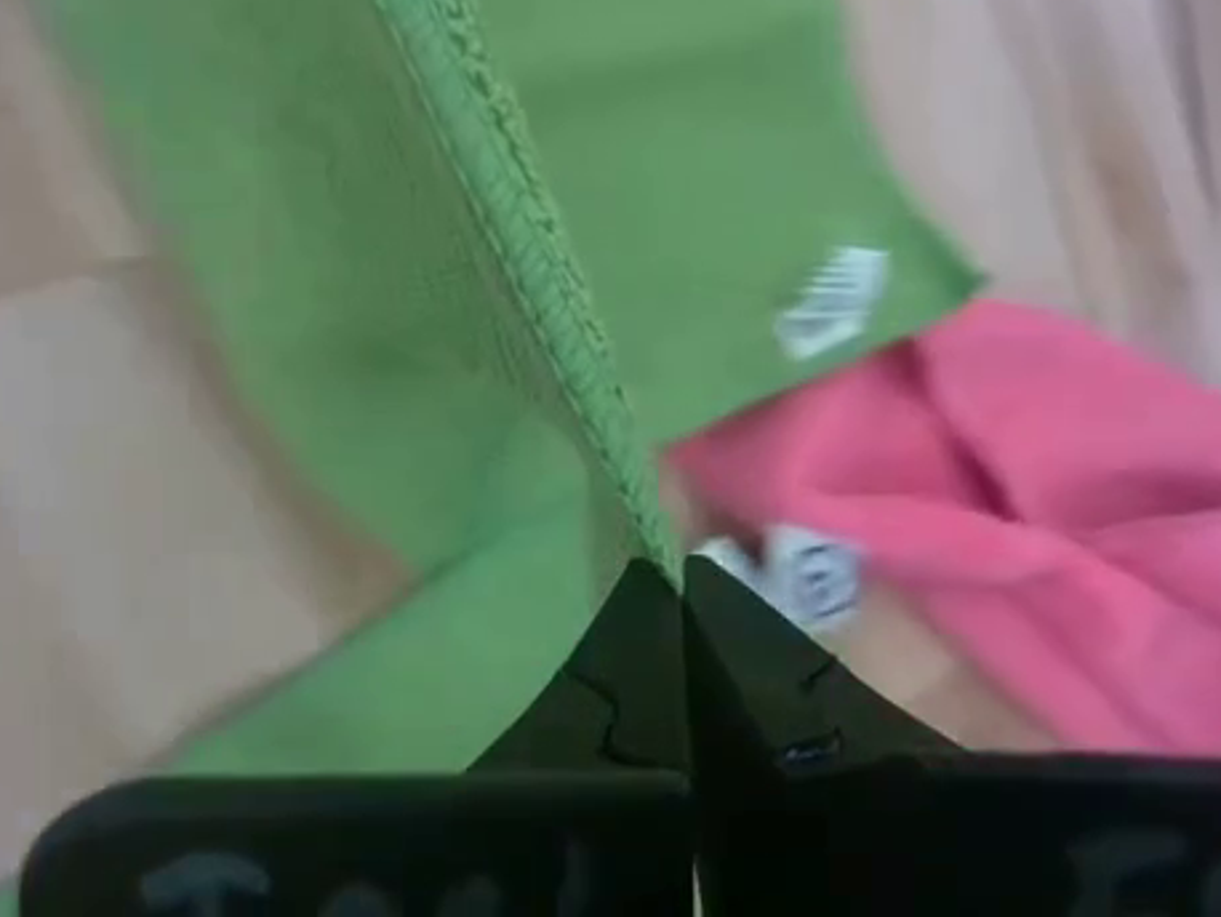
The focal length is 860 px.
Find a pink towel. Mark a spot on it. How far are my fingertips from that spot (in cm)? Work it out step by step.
Where the fingertips would meet: pixel (661, 587), depth ≈ 10.9 cm
Pink towel: pixel (1155, 555), depth ≈ 25.3 cm
Ahead = object depth - fingertip depth = 25.3 - 10.9 = 14.4 cm
Right of the fingertips ≈ 16.1 cm
Down from the fingertips ≈ 1.6 cm
Straight-line distance = √(ahead² + right² + down²) = √(14.4² + 16.1² + 1.6²) = 21.7 cm
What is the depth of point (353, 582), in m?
0.194
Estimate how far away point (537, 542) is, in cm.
20.6
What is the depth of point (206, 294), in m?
0.181
